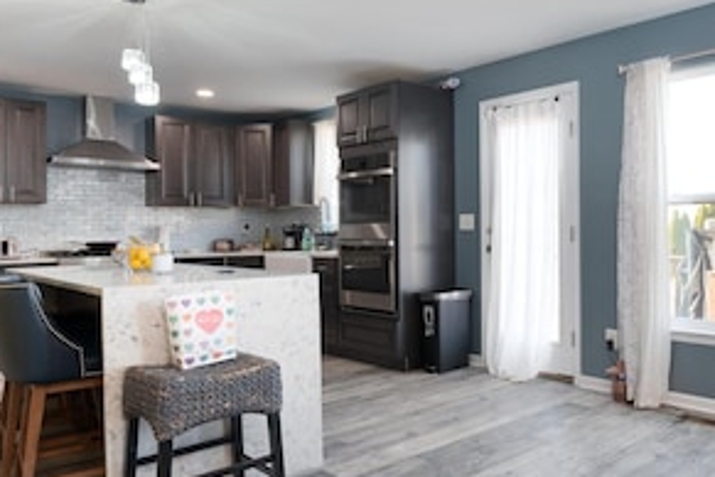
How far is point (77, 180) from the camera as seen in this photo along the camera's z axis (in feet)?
21.6

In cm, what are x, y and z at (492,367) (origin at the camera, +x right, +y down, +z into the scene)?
(108, 99, 471)

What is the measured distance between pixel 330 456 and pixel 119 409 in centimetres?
108

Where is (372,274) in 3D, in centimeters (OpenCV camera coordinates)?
(17, 29, 527)

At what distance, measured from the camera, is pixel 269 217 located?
7718 mm

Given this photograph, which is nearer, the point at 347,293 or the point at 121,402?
the point at 121,402

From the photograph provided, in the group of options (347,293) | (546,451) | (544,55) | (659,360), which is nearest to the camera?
(546,451)

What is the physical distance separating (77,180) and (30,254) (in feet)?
2.66

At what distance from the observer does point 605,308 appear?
4.07 metres

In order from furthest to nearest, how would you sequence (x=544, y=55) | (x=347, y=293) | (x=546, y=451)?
(x=347, y=293) → (x=544, y=55) → (x=546, y=451)

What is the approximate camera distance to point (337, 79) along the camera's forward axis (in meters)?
5.61

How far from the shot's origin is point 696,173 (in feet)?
11.8

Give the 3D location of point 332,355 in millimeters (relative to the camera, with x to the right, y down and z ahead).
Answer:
(-164, 1049, 5806)

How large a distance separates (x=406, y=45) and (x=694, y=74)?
2.02m

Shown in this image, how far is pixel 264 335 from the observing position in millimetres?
2927

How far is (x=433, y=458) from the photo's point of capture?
308 centimetres

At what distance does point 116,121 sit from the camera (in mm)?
6667

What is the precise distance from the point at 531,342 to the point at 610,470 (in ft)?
5.76

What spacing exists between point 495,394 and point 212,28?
3082 millimetres

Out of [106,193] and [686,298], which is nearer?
[686,298]

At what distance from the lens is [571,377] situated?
432 cm

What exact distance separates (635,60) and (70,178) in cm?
533

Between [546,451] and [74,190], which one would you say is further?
[74,190]
